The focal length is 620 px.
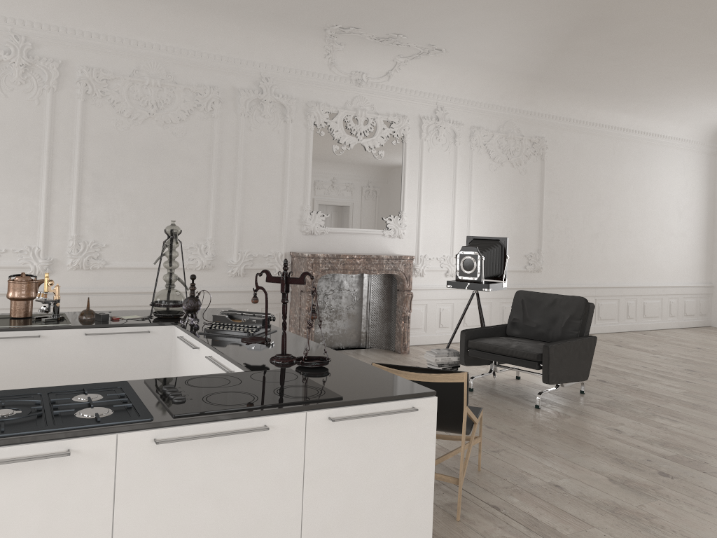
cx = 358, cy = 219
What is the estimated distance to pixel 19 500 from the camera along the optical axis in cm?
176

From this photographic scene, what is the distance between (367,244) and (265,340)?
5.09 meters

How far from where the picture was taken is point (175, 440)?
193 cm

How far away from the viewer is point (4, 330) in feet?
11.5

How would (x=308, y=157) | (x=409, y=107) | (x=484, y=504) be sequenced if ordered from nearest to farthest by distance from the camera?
(x=484, y=504)
(x=308, y=157)
(x=409, y=107)

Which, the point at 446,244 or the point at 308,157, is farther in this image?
the point at 446,244

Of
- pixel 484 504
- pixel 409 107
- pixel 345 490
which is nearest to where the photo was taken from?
pixel 345 490

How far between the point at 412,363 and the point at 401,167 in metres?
2.61

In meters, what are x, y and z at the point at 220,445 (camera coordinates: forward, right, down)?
(2.04, -0.45, 0.75)

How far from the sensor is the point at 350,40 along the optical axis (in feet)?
24.4

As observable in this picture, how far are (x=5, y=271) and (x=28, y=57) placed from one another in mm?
2124

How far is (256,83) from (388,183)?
2.17 m

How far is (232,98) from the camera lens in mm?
7176

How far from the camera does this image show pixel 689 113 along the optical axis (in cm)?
1073

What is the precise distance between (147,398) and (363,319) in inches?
238

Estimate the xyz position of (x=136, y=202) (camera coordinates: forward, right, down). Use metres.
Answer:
(6.66, -2.39, -0.18)

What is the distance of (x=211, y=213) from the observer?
704 centimetres

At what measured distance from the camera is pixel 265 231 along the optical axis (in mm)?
7376

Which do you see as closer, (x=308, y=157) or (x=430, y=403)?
(x=430, y=403)

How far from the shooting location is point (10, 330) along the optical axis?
354cm

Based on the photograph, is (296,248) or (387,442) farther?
(296,248)

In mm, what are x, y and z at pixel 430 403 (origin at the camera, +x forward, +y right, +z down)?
(2462, 288, 730)

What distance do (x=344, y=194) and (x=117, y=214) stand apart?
2.74 meters
